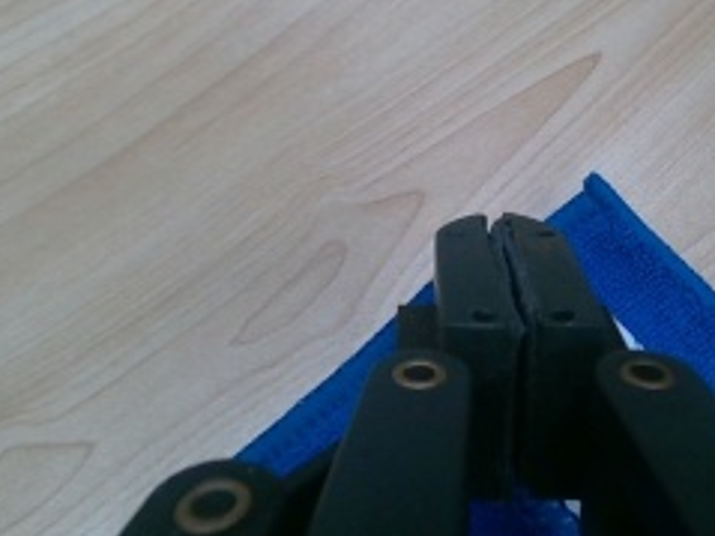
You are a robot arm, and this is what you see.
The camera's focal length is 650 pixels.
Pixel x=258, y=133 is how far from the camera? Use millimeters.
about 183 mm
Compute the depth of the towel at x=707, y=324 in camera coordinates. Use millimeters.
about 149 mm
Estimate how far from the lens pixel x=7, y=28 is. Use millimeters.
about 200 mm
Estimate the camera's range to pixel x=516, y=97. Use millimeters.
about 183 mm
